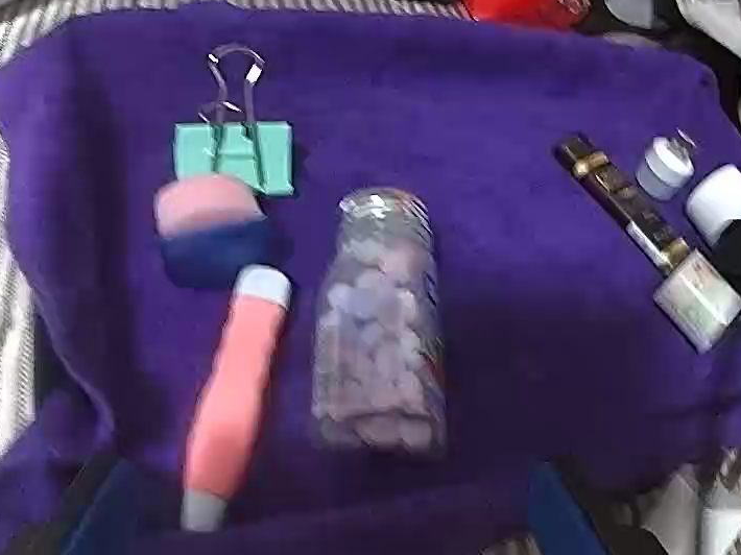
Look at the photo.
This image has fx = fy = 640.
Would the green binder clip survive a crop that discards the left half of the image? no
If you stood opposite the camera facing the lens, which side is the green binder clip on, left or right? right
